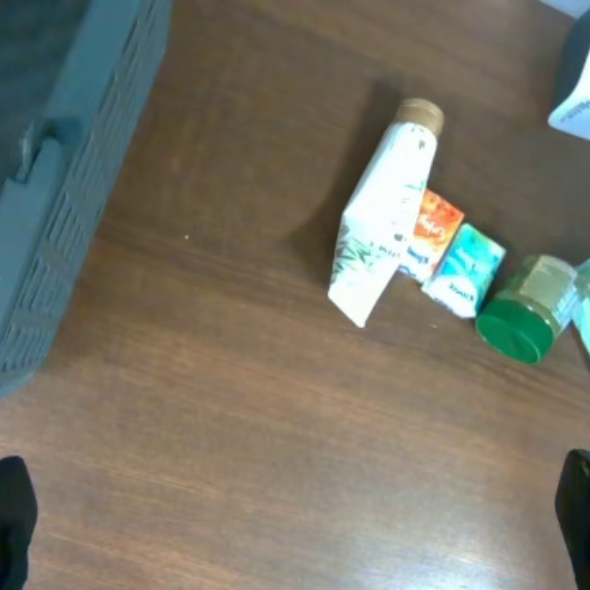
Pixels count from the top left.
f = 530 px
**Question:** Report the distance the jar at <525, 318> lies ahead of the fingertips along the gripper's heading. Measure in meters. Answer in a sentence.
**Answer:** The along-axis distance from the fingertips to the jar at <525, 318> works out to 0.334 m.

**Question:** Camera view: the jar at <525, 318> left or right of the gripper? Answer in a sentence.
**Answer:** With respect to the fingers, the jar at <525, 318> is located on the right.

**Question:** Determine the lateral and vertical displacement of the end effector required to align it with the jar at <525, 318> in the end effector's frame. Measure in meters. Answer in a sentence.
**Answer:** To line the gripper up with the jar at <525, 318> in its own frame, it should move 0.194 m to the right and 0.147 m down.

